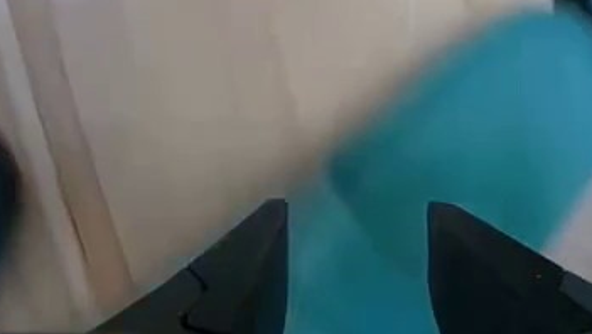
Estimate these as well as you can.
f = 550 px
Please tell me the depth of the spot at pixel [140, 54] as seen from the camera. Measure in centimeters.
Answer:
Its depth is about 19.9 cm.
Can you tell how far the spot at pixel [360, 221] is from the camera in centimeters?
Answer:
It's roughly 19.2 cm from the lens.
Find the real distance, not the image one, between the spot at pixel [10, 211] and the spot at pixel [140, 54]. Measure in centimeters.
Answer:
Around 6.8 cm, point to point.
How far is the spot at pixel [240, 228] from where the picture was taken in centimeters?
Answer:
Depth: 9.2 cm.
